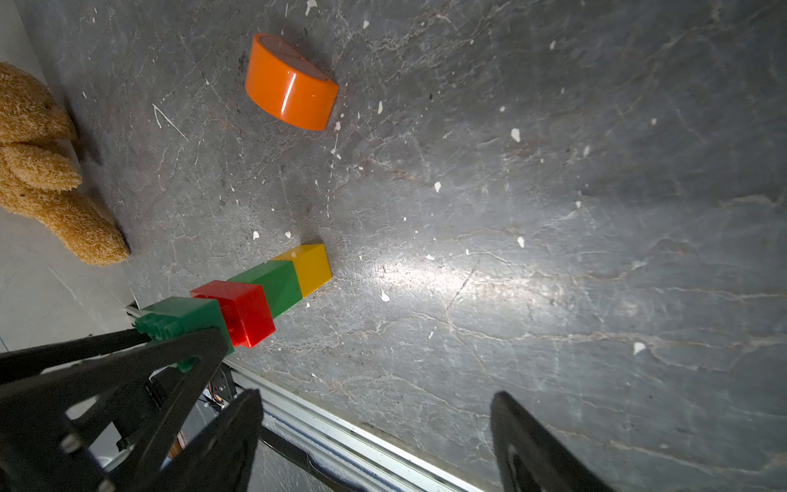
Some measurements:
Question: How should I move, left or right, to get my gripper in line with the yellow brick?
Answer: For the yellow brick, it's left.

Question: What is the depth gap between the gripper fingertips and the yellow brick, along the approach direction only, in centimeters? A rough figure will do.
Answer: 14 cm or so.

